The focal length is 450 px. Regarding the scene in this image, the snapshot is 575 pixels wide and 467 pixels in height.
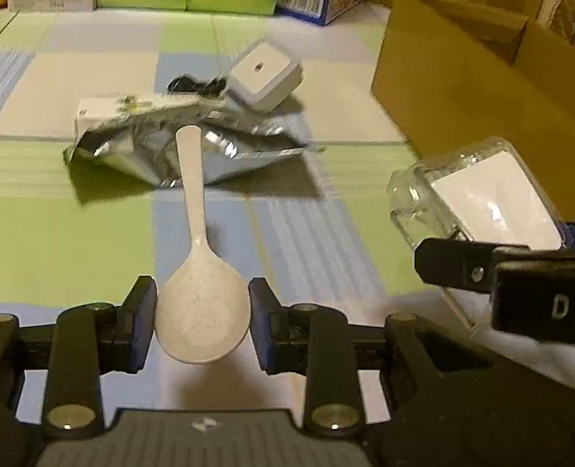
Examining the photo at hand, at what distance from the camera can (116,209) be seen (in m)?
0.293

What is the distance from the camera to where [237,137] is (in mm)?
310

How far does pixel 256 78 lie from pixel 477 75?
0.654 feet

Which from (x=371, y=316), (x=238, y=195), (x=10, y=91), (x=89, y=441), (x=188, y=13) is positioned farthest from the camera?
(x=188, y=13)

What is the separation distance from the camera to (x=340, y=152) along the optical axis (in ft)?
1.305

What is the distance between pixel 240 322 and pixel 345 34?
1.882 feet

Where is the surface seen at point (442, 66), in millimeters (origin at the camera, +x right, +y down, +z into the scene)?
(140, -138, 357)

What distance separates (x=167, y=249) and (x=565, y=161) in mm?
262

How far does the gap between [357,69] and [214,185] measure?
0.298m

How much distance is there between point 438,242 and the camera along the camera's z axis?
17.3cm

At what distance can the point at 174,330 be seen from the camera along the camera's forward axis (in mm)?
149

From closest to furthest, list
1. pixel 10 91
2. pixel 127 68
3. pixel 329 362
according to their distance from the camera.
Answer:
pixel 329 362 → pixel 10 91 → pixel 127 68

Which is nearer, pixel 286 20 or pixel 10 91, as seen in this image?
pixel 10 91

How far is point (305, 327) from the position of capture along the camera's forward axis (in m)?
0.110

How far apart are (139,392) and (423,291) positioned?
19.1 centimetres

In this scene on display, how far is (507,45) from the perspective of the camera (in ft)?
1.585

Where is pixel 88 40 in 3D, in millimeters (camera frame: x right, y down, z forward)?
(-233, -229, 465)

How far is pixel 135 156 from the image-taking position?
0.292 meters

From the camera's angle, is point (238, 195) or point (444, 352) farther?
point (238, 195)

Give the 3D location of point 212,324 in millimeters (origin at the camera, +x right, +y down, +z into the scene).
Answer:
(-25, 32, 152)

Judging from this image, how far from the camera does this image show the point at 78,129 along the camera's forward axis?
0.321 meters

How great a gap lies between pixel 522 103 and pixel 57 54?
464 millimetres

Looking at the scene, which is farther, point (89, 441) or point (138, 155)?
point (138, 155)
